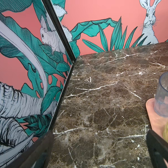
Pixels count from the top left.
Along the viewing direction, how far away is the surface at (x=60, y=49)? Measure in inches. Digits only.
25.1

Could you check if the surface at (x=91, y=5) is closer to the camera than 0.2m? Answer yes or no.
no

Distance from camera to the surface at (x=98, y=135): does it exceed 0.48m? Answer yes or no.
no

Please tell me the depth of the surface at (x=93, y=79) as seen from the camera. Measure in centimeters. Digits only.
52.6

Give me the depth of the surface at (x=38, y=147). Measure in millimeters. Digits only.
81

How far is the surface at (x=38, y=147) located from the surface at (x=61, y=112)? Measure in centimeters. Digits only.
38.9

